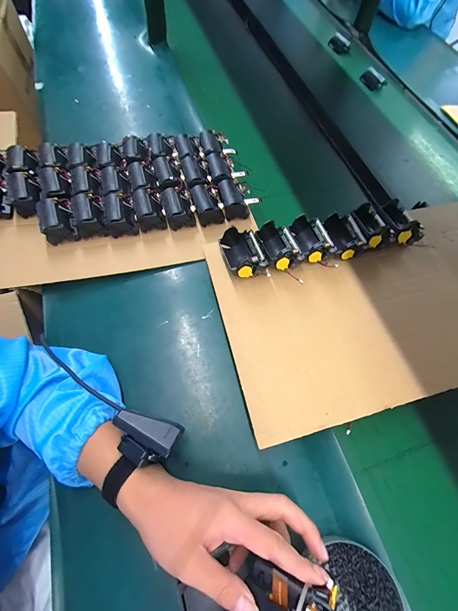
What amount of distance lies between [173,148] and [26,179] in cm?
26.7

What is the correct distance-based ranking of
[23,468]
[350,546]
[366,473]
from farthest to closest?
1. [23,468]
2. [366,473]
3. [350,546]

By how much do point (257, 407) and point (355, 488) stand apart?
0.531ft

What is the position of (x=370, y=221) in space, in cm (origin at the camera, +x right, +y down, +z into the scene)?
(23.7, -14.0, 46.1)

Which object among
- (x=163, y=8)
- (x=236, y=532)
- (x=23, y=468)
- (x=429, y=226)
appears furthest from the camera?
(x=163, y=8)

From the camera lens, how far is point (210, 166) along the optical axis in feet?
1.704

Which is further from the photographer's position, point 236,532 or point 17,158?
point 17,158

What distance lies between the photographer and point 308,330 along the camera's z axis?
377mm

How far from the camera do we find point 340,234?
1.474ft

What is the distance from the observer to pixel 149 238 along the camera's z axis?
48.3 centimetres

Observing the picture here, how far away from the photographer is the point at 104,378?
35.9 centimetres

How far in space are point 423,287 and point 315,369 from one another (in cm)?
23.4

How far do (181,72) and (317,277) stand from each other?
66.6 cm

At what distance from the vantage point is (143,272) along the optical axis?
460 millimetres

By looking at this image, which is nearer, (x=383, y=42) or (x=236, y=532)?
(x=236, y=532)

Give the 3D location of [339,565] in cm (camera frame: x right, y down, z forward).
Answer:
(12.1, 28.5, 30.2)

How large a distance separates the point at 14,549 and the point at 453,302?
70.3cm

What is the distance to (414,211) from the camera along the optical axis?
49.5cm

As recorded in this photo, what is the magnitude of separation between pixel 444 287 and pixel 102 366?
52.5 cm

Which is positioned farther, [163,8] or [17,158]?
[163,8]

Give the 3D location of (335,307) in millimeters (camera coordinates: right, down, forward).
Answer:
(153, 3, 395)

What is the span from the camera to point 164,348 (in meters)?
0.411

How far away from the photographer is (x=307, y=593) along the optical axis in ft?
0.718
